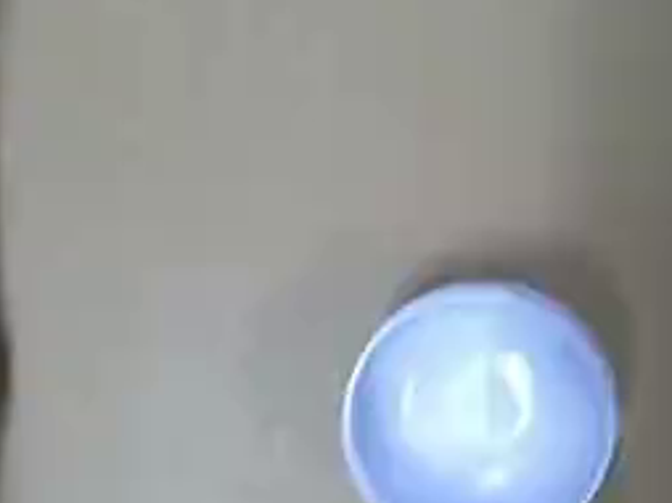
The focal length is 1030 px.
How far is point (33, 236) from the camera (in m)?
0.546
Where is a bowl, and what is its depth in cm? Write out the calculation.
Location: (480, 406)
Edges: (342, 420), (617, 420)
Size in the image = 617 - 342 = 275 px
Physical size ≈ 14.3 cm
Depth = focal length × physical size / size in the image = 1030 × 14.3 / 275 = 53.6 cm
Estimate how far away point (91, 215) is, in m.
0.544
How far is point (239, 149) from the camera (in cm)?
53.9
